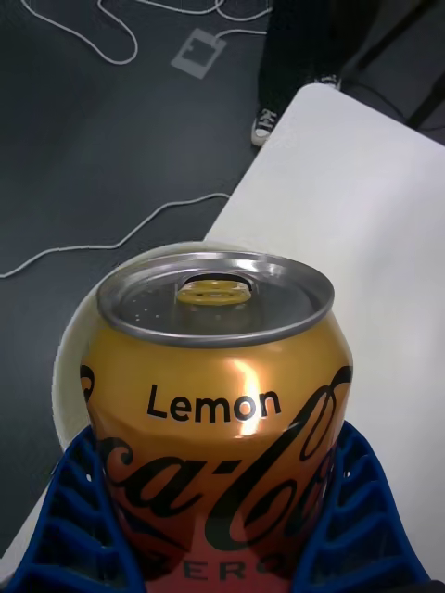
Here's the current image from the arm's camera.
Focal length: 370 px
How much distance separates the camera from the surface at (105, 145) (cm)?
144
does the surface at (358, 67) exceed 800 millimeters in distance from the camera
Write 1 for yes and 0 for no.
1
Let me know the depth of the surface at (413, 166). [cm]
62
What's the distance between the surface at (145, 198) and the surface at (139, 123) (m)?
0.34
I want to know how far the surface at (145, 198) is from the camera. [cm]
139
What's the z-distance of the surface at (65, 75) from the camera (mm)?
1502
